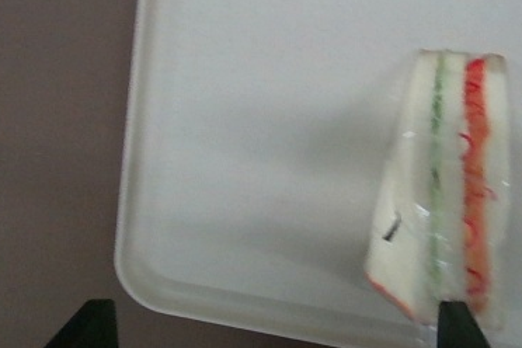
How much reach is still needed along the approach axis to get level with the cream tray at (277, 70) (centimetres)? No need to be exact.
Approximately 16 centimetres

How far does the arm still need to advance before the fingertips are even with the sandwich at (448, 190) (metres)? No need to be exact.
Approximately 0.07 metres

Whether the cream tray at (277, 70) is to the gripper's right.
No

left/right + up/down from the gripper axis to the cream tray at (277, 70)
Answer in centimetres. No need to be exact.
Left 1 centimetre; up 6 centimetres

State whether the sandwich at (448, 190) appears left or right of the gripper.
Right

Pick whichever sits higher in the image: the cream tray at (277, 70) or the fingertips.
The cream tray at (277, 70)

